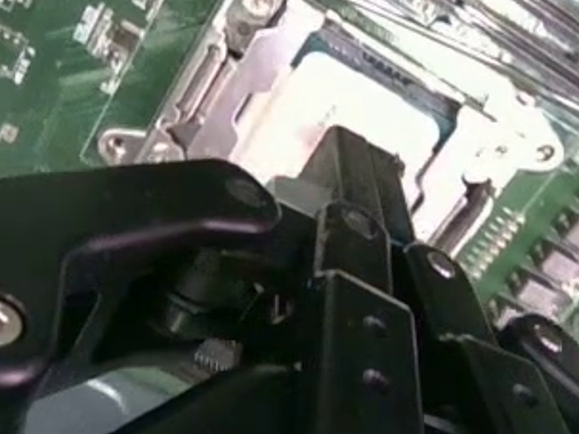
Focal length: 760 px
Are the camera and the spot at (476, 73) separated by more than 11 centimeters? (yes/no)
Yes
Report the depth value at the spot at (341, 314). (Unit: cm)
About 9.4 centimeters
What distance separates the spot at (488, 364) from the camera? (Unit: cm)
About 10.0 centimeters
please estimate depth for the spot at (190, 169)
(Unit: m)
About 0.115 meters
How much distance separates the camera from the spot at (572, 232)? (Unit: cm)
About 19.8 centimeters
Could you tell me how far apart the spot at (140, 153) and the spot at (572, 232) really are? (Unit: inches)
About 4.5 inches
